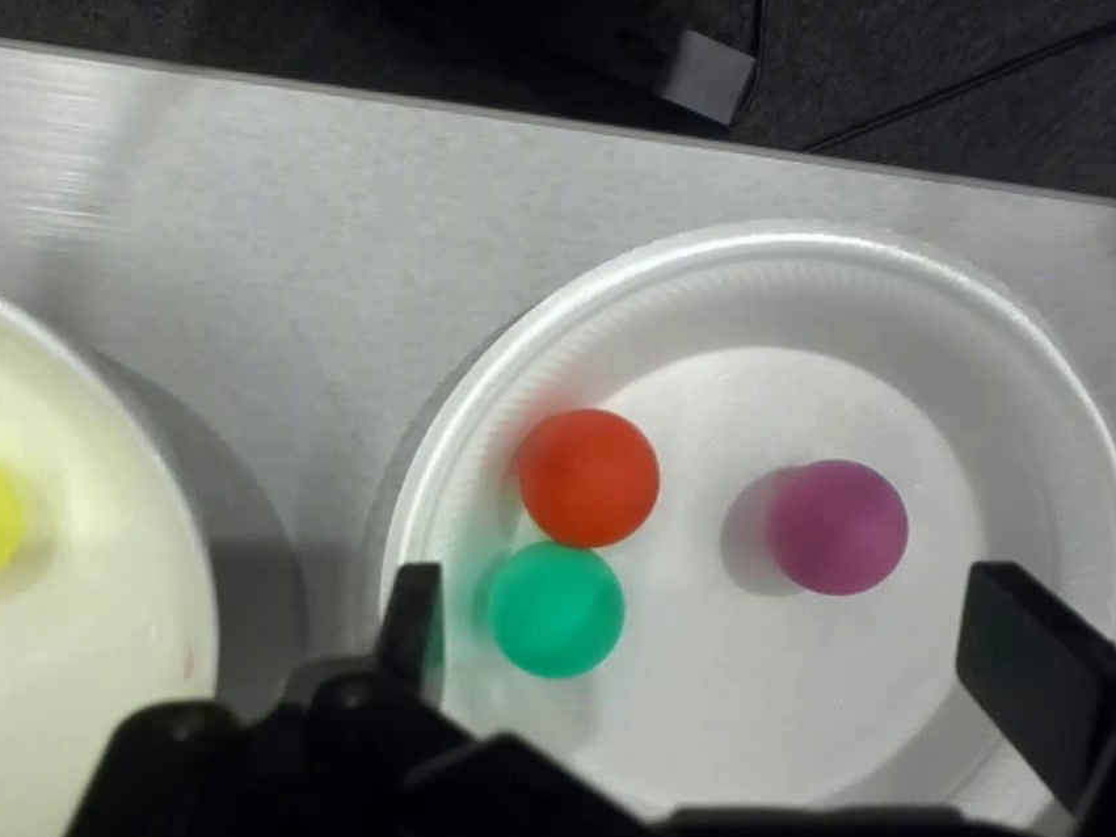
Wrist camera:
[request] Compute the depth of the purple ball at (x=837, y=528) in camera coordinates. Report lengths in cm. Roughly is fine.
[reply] About 28cm.
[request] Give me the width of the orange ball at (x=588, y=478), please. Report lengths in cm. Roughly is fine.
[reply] About 4cm.
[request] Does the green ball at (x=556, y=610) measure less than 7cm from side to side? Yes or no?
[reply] Yes.
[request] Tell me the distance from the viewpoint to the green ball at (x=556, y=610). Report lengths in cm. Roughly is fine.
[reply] About 28cm.
